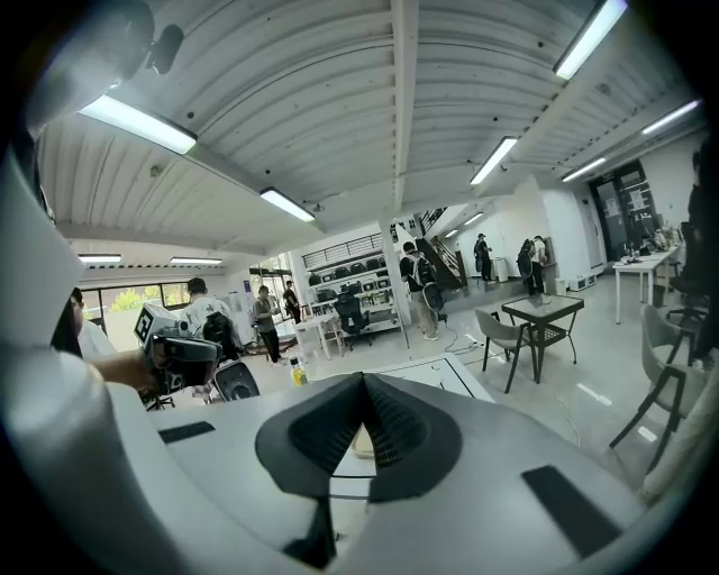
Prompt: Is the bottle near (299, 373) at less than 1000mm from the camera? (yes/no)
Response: Yes.

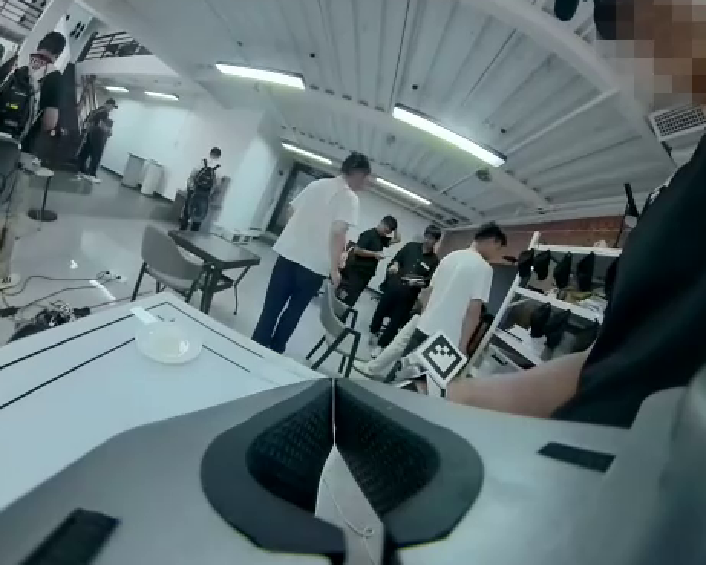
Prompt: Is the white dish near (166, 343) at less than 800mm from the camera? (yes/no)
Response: Yes.

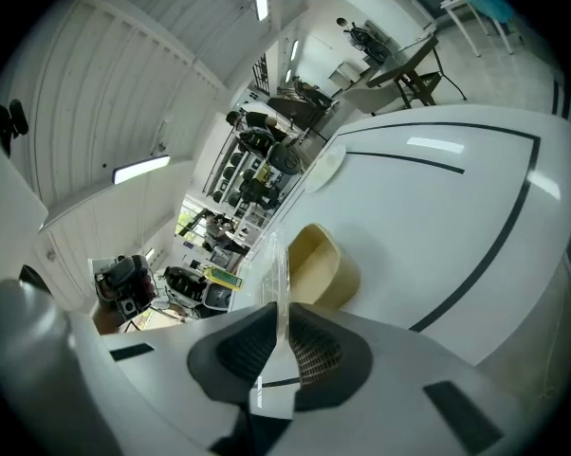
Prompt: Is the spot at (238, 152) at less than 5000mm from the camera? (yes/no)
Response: Yes.

